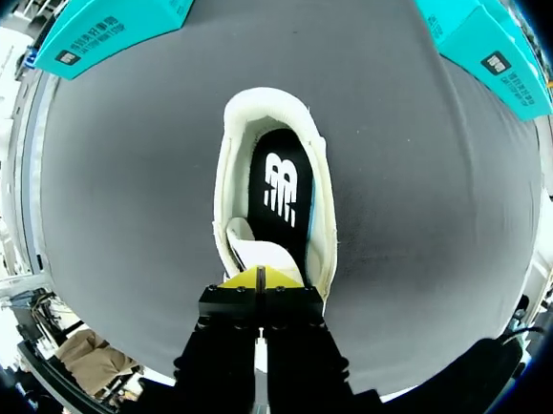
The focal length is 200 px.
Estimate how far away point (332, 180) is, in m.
0.199
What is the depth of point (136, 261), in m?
0.239
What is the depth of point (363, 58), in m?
0.183
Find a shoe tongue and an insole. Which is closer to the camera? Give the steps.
Shoe tongue: pixel (271, 256), depth ≈ 12.0 cm
Insole: pixel (280, 192), depth ≈ 16.6 cm
Comparison: 12.0 < 16.6
Closer to the camera: shoe tongue
